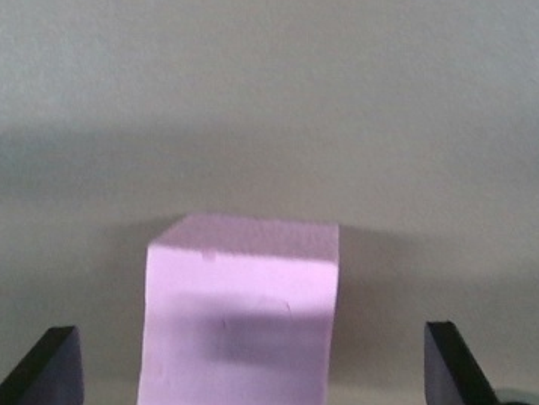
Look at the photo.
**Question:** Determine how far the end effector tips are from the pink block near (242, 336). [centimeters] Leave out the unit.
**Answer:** 1.8

